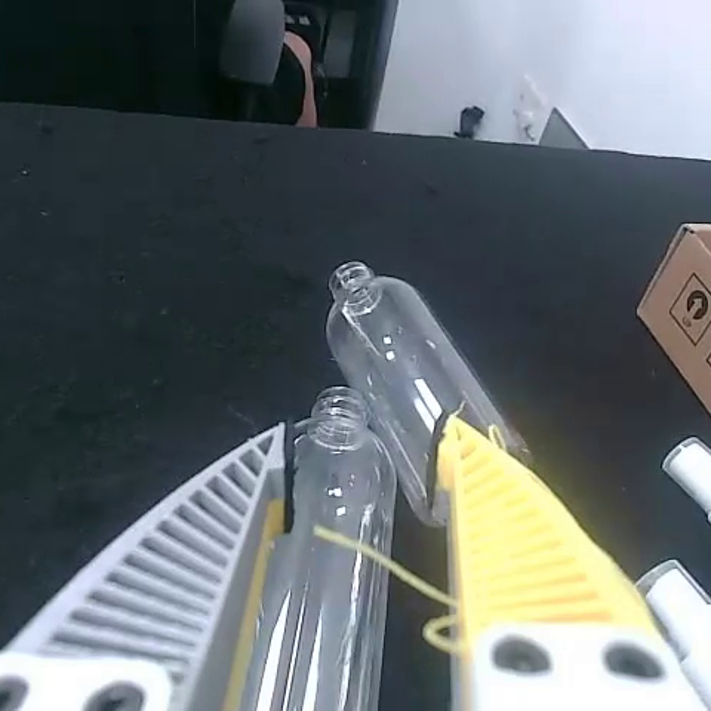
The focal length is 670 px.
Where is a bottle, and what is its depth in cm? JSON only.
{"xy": [390, 347], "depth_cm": 23.7}
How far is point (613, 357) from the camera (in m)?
0.31
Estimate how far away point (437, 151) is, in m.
0.42
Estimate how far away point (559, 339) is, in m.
0.31
